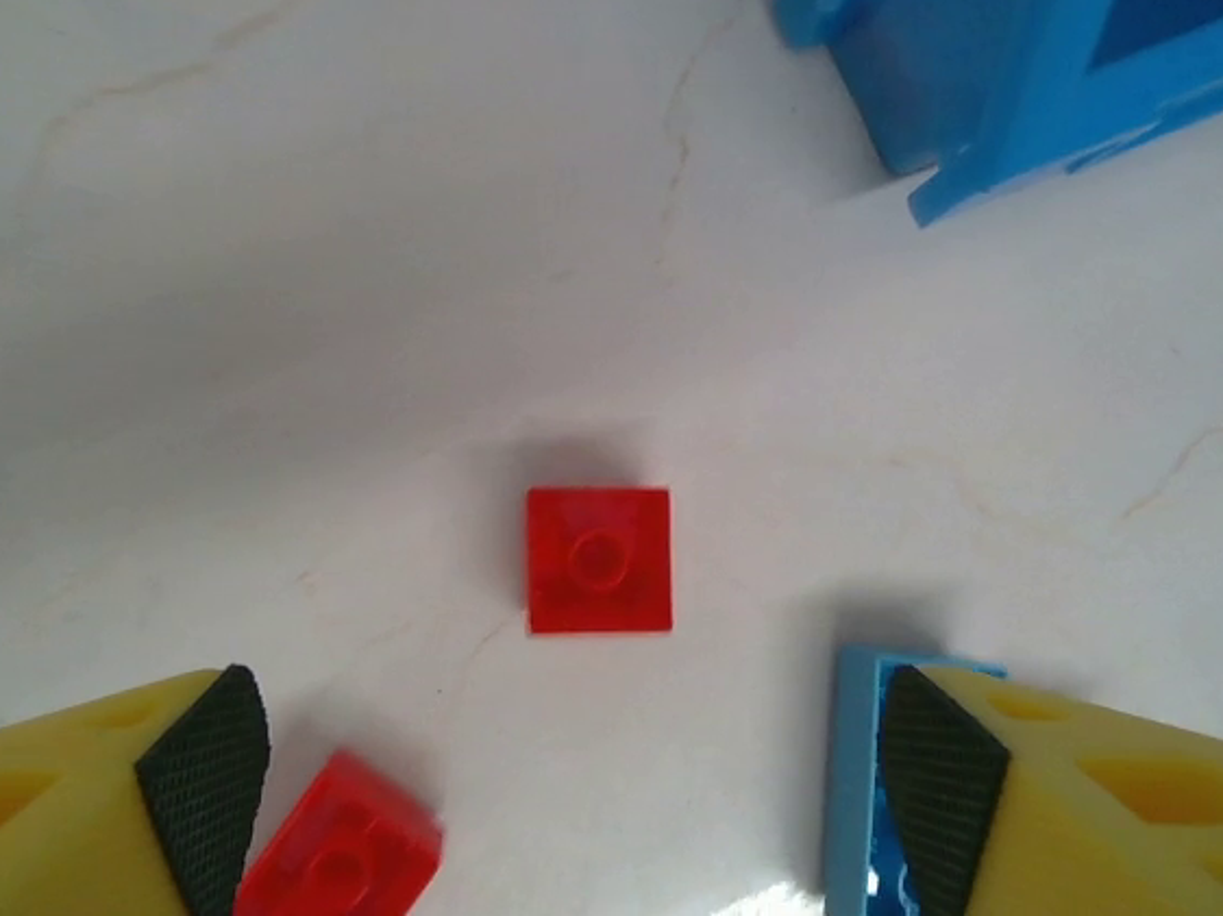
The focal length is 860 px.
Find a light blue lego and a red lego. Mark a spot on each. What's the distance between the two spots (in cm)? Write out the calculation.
Light blue lego: at (867, 871), depth ≈ 18.7 cm
Red lego: at (595, 540), depth ≈ 18.6 cm
Offset in the image plane ≈ 9.5 cm
Depth offset = 18.7 - 18.6 = 0.1 cm
Distance = √(offset in the image plane² + depth offset²) = √(9.5² + 0.1²) = 9.5 cm
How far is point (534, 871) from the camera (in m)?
0.20
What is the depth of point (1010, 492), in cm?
21.9
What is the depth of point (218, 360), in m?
0.21
